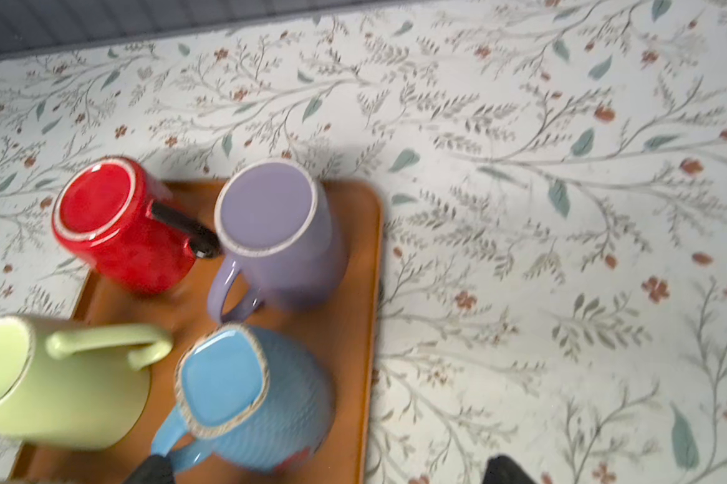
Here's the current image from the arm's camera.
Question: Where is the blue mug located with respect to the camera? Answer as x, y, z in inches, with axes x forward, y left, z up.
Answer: 8.2, 1.5, -3.1

